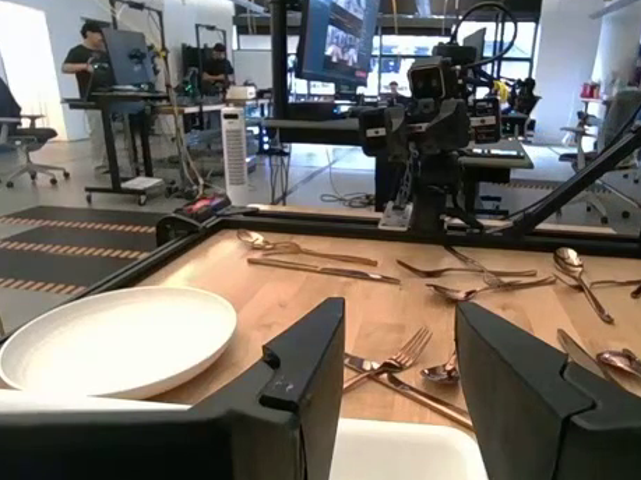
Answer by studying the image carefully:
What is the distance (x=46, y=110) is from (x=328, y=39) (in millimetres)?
4971

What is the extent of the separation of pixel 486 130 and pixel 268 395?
57.0cm

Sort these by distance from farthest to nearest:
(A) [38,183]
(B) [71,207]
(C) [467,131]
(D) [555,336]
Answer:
(A) [38,183] → (B) [71,207] → (C) [467,131] → (D) [555,336]

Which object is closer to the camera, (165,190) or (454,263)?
(454,263)

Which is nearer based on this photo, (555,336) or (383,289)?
(555,336)

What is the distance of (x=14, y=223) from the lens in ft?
12.198

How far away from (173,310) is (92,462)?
0.498 metres

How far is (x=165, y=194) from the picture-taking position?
452.4cm

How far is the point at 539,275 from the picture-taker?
0.608m

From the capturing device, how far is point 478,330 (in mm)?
89

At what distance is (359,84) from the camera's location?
169.3 centimetres

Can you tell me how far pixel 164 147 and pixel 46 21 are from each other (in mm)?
1847

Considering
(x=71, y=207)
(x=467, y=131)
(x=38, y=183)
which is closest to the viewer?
(x=467, y=131)

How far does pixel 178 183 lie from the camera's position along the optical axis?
4.645 meters

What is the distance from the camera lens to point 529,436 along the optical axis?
0.226 feet

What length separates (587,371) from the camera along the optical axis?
65 mm

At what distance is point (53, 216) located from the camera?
12.713 feet

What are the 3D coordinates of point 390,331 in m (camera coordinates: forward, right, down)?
(0.479, 0.075, 0.098)

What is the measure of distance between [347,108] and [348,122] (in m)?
0.103

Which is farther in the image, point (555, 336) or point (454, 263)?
point (454, 263)

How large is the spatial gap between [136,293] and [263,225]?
322 millimetres

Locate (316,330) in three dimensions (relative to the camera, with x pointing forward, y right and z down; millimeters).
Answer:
(87, -1, 17)

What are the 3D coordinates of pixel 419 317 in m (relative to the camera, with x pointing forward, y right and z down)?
(0.505, 0.113, 0.088)
